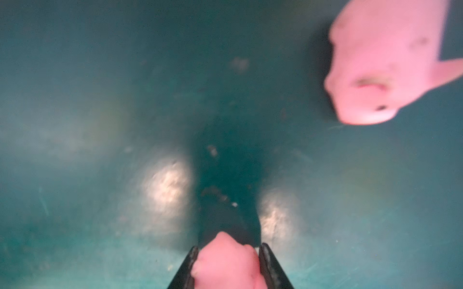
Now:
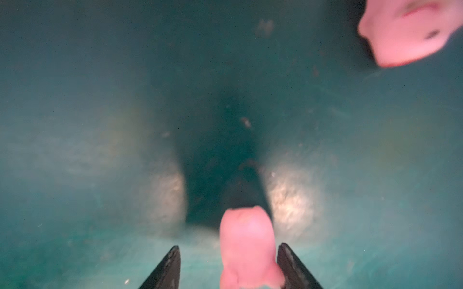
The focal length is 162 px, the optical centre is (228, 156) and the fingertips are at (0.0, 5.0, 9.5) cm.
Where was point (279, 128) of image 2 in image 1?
[245, 161]
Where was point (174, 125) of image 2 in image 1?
[138, 141]
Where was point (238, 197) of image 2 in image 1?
[198, 221]
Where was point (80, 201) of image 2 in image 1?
[23, 205]
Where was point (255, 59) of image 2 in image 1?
[227, 92]
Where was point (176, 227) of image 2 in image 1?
[129, 244]
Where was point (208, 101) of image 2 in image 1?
[176, 124]
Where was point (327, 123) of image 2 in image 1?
[291, 163]
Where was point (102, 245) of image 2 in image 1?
[43, 254]
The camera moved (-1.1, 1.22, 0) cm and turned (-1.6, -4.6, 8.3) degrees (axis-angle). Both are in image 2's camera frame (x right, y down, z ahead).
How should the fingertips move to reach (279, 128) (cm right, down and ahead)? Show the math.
Same point in image 1: (245, 161)
Lens distortion: small, but non-square pixels can throw off triangulation
Depth by eye ≈ 8.7 cm
Right of the camera = (x - centre x) × depth / focal length = (279 - 228) × 8.7 / 162 = 2.7 cm
Down from the camera = (y - centre y) × depth / focal length = (128 - 156) × 8.7 / 162 = -1.5 cm
Offset = (right, down, depth) - fingertips = (2.7, -1.5, 8.7) - (0.0, 5.0, 9.5) = (2.7, -6.5, -0.8) cm
Would closing now pinch that exact spot? no
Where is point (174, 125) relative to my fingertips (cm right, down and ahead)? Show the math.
Same point in image 1: (138, 141)
Lens distortion: small
Corrected for the turn = (138, 141) rotated by (1.6, 4.6, -8.3) degrees = (153, 149)
Shift in y = 149 - 125 = 24 px
Pixels from centre = 149 - 156 = -7 px
Depth = (focal length × move down - pixels from centre × move ahead) / shift = (162 × 1.22 - (-7) × 0) / 24 = (197.64 - 0) / 24 = 197.64 / 24 = 8.2 cm
Right of the camera = (x - centre x) × depth / focal length = (174 - 228) × 8.2 / 162 = -2.7 cm
Down from the camera = (y - centre y) × depth / focal length = (125 - 156) × 8.2 / 162 = -1.6 cm
Offset = (right, down, depth) - fingertips = (-2.7, -1.6, 8.2) - (0.0, 5.0, 9.5) = (-2.7, -6.6, -1.3) cm
Would closing now pinch that exact spot? no
